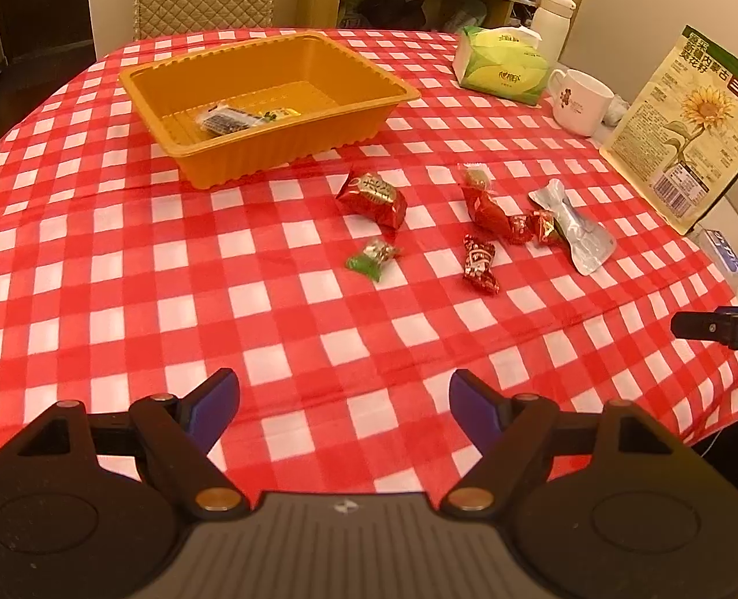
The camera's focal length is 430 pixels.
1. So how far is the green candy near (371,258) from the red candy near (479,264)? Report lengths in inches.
3.6 inches
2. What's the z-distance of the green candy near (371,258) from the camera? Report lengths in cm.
33.5 centimetres
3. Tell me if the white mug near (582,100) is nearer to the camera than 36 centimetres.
No
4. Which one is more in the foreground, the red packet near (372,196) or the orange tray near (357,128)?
The red packet
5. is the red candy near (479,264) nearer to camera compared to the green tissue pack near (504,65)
Yes
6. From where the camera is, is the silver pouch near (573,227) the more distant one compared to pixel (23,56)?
No
